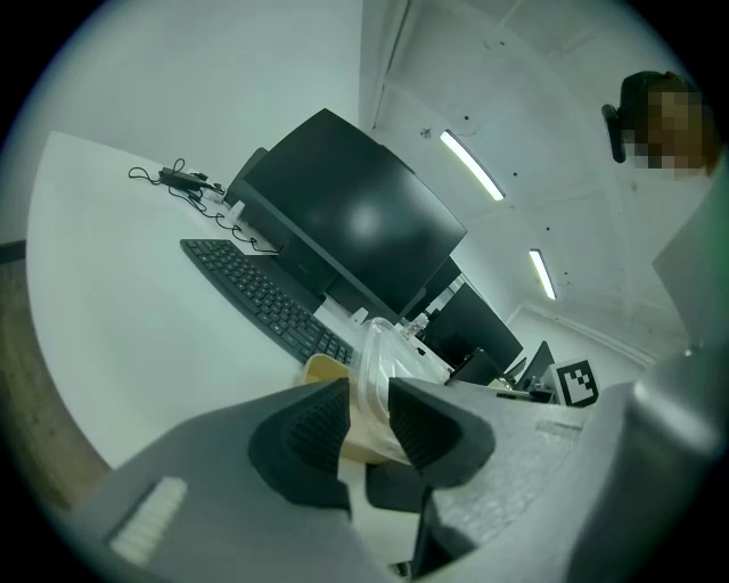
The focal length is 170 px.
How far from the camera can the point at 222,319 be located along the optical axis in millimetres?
185

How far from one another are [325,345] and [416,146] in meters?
3.443

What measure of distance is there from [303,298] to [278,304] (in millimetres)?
122

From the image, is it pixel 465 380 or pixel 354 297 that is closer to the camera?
pixel 354 297

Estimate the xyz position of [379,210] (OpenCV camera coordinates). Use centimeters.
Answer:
(3.5, -19.5, 38.1)

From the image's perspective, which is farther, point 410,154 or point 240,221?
point 410,154

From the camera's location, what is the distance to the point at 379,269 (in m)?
0.399

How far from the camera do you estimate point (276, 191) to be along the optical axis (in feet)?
1.142

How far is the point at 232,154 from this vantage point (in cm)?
82.1

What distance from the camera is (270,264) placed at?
0.409 metres

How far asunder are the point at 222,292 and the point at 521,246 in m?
3.723

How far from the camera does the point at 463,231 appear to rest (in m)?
0.413

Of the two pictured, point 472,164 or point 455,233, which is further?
point 472,164

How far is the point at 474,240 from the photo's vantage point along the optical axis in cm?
267.2

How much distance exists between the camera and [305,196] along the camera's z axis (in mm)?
358

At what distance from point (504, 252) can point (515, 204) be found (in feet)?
3.082

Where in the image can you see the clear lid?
(384, 347)

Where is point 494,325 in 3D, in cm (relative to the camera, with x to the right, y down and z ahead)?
(70.1, 17.7, 79.5)
